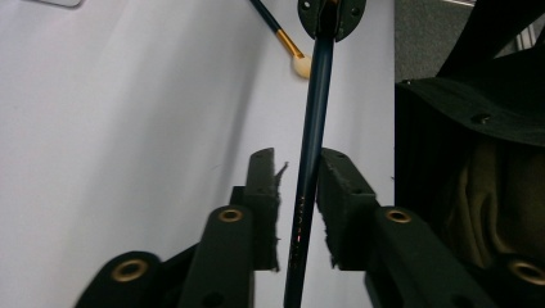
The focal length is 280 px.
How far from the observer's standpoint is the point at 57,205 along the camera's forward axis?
0.629 ft

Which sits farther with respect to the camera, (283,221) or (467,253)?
(467,253)

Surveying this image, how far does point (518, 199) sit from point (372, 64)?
0.610ft

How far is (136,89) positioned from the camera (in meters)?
0.23

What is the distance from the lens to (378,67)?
0.823 feet

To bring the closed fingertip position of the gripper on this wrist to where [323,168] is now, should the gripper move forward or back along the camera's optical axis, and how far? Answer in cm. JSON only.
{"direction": "back", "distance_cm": 1.8}

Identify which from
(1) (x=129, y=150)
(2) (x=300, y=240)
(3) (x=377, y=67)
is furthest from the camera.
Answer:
(3) (x=377, y=67)

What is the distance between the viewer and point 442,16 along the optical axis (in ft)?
3.77

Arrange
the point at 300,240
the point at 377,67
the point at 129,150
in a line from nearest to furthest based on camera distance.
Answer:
the point at 300,240 < the point at 129,150 < the point at 377,67

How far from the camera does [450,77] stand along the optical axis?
0.40m

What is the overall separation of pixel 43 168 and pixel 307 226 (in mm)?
206

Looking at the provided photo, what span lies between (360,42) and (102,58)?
8.98 inches

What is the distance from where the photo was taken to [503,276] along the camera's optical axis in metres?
0.06

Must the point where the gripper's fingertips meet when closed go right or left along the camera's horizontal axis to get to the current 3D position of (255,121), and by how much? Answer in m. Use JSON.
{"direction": "left", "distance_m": 0.024}

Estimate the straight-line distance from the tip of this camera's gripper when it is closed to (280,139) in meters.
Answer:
0.11

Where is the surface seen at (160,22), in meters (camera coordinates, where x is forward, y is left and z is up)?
(0.251, 0.102, 0.119)

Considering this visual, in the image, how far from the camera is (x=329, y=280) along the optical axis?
0.613 feet

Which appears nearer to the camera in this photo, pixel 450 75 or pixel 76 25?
pixel 76 25

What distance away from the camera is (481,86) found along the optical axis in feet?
1.17

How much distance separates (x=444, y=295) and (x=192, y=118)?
203 millimetres

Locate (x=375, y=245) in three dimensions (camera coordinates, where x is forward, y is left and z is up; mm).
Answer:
(72, -27, -24)

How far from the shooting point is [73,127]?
0.21m

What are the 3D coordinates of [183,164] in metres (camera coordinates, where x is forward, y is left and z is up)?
(0.208, 0.067, -0.008)

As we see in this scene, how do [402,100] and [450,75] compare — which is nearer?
[402,100]

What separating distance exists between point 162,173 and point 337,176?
0.513 feet

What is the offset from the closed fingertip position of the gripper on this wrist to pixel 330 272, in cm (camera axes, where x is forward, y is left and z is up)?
(7.5, -3.0, -7.3)

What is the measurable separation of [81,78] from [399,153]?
34.1 centimetres
